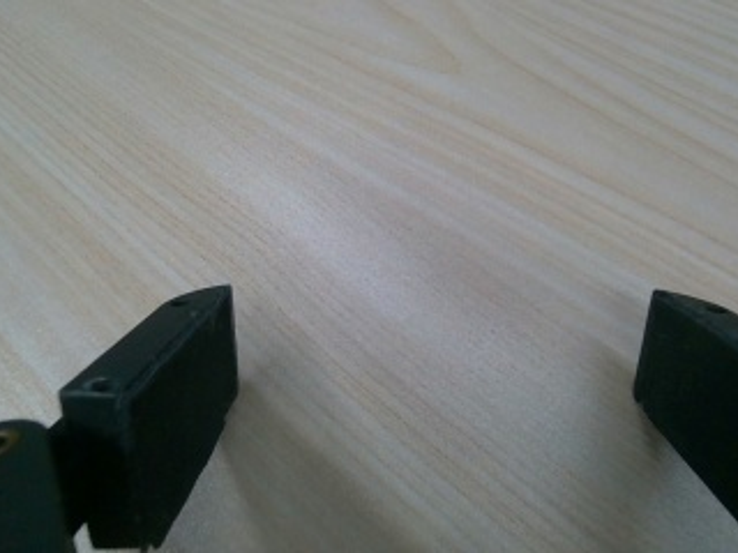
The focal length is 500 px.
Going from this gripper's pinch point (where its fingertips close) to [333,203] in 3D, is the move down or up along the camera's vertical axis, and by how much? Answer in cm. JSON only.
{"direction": "up", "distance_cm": 2.4}

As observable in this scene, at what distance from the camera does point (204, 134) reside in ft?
0.45

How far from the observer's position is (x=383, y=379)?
4.03 inches

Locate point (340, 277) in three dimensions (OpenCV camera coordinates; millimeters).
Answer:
(-6, 0, 114)

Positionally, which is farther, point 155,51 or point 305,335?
point 155,51

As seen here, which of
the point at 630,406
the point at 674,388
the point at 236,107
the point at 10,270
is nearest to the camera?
the point at 674,388

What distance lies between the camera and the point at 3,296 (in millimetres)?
115

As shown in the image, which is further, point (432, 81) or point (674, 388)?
point (432, 81)

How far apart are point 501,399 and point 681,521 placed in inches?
1.47

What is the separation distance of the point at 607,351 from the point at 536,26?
10.9 cm

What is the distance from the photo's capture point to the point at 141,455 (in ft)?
0.20

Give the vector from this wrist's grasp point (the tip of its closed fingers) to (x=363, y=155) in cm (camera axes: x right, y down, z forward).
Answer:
(-1.4, -3.8, 2.0)

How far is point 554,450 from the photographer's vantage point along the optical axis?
9.4cm

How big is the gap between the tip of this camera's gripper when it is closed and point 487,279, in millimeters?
15

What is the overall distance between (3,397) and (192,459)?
57 mm

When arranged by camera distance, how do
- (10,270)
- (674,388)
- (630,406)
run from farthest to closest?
(10,270)
(630,406)
(674,388)

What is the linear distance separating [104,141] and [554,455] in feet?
0.44

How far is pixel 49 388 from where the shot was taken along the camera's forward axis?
104mm

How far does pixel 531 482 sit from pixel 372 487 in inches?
1.16

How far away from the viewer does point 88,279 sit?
0.12m

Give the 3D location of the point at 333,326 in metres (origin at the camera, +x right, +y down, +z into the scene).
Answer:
(-0.008, 0.011, 0.108)

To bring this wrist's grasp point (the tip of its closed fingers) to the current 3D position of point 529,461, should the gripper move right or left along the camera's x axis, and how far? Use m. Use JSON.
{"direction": "right", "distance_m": 0.017}

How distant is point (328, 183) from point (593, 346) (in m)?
0.07

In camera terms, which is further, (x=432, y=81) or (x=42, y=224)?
(x=432, y=81)

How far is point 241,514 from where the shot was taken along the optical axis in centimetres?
9.1

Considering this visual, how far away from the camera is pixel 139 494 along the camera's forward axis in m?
0.06

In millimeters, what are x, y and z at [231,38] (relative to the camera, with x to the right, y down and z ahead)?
(-42, -74, 157)
